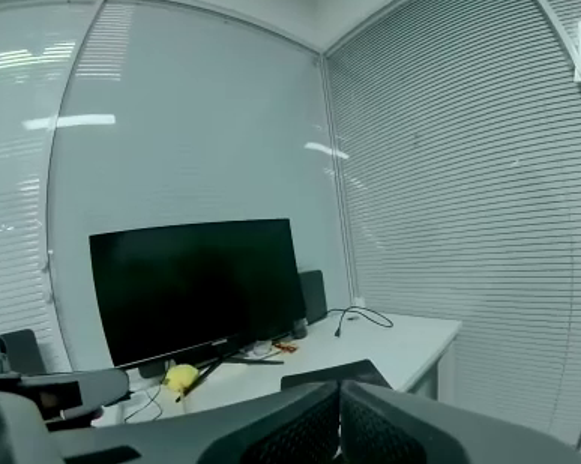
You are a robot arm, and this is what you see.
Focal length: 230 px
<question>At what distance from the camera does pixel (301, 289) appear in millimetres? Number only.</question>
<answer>777</answer>
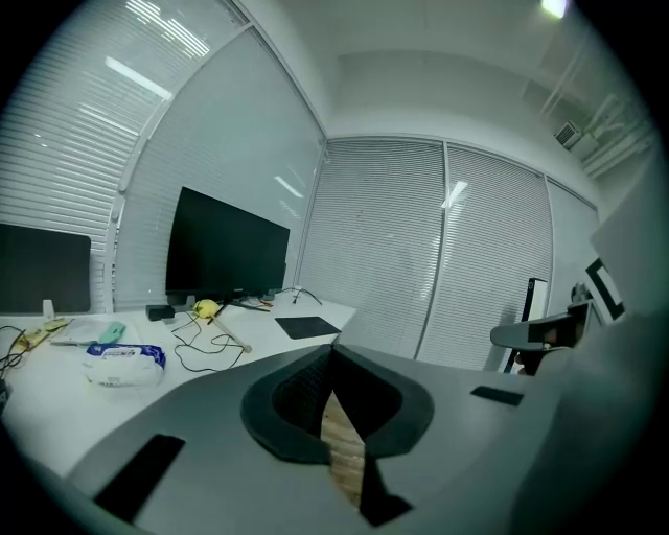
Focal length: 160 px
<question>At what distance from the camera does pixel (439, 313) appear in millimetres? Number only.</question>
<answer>1029</answer>
